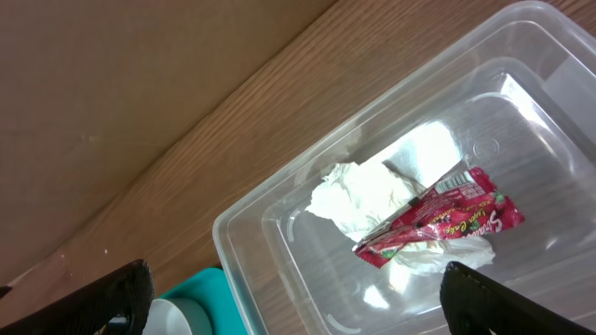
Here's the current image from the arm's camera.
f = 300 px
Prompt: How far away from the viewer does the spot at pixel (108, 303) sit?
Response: approximately 74 millimetres

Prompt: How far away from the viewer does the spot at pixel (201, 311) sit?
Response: approximately 421 millimetres

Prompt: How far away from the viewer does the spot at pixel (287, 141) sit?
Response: approximately 387 millimetres

